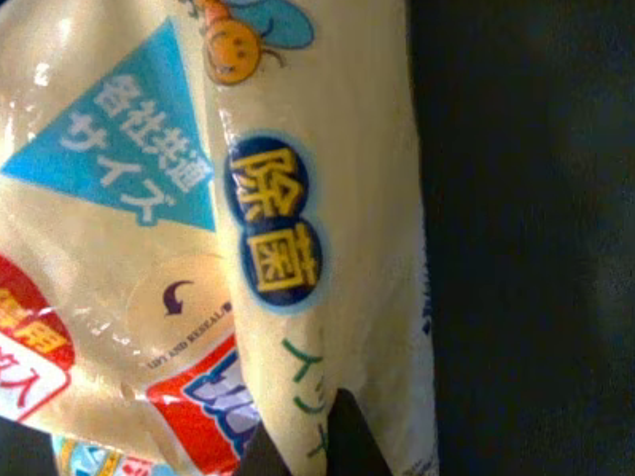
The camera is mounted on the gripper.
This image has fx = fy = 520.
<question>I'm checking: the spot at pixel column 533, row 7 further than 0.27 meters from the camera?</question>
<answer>no</answer>
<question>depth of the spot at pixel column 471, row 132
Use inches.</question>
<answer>4.7 inches</answer>
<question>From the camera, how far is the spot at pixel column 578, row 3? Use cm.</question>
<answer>10.5 centimeters</answer>
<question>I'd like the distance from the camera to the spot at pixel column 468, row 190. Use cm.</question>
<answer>12.4 centimeters</answer>
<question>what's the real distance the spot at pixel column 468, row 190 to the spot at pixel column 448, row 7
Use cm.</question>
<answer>4.1 centimeters</answer>
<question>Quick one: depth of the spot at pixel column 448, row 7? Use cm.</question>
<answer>11.2 centimeters</answer>
